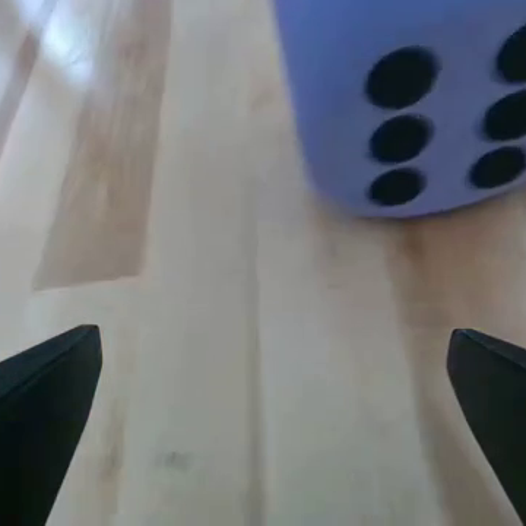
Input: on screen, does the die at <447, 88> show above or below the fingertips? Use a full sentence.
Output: The die at <447, 88> appears above the fingertips in the photo.
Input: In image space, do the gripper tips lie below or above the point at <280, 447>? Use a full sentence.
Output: The gripper tips appear above the point at <280, 447> in the photo.
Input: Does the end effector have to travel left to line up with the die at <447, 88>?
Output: no
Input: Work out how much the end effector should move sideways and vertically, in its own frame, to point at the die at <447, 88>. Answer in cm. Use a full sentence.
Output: The in-plane displacement from the gripper axis to the die at <447, 88> amounts to 4.0 centimeters right and 5.5 centimeters up.
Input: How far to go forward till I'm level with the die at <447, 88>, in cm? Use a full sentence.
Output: Ignoring sideways offset, the die at <447, 88> is ahead of the fingertips along the approach axis by 2.3 centimeters.
